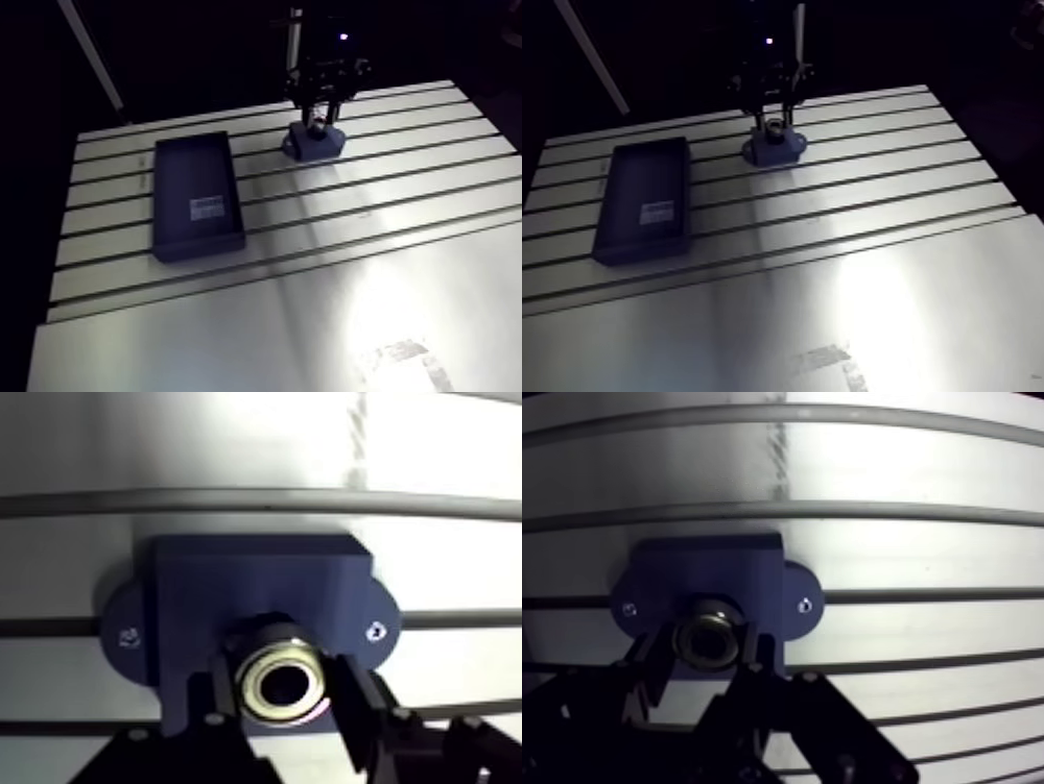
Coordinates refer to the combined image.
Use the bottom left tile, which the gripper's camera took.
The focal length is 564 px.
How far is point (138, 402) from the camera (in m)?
0.183
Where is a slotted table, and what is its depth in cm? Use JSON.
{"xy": [155, 432], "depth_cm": 18.7}
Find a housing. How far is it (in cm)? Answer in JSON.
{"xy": [249, 584], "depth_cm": 18.8}
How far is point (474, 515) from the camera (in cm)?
20.7
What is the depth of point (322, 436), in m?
0.189
